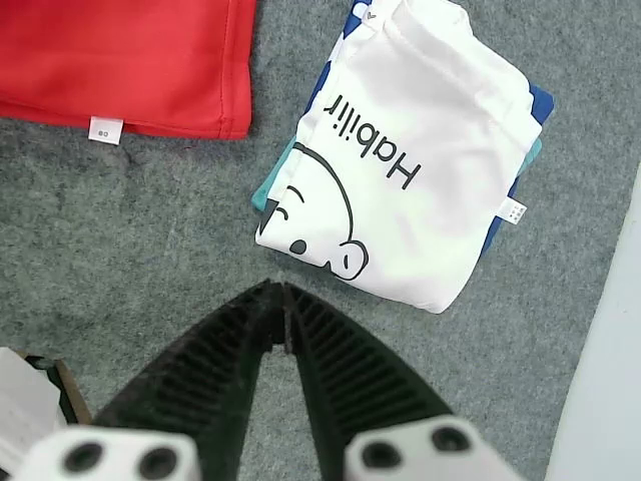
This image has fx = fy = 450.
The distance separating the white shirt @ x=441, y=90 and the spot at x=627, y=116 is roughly 0.29 metres.
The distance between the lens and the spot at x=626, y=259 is 0.45 metres.
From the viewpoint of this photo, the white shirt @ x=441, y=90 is 0.26 metres away.
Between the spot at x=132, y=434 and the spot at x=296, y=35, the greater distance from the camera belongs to the spot at x=296, y=35.
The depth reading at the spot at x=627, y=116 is 0.43 metres.
